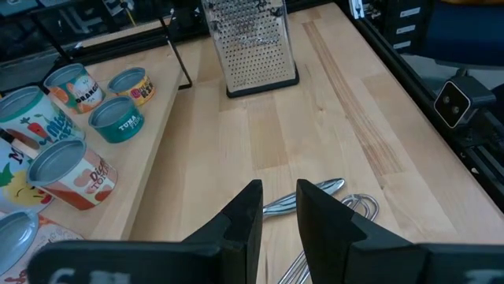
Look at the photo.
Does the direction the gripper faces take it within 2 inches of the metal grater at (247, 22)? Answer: no
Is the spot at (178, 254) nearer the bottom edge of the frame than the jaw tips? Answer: yes
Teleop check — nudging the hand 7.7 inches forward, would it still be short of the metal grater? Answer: yes
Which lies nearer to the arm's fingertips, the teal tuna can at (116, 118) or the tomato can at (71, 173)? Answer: the tomato can
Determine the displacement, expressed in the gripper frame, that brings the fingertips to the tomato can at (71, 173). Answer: 7.7 inches left / 2.3 inches down / 5.2 inches forward
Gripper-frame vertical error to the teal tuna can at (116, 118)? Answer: 1.2 inches down
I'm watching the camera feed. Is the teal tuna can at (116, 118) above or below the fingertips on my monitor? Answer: above
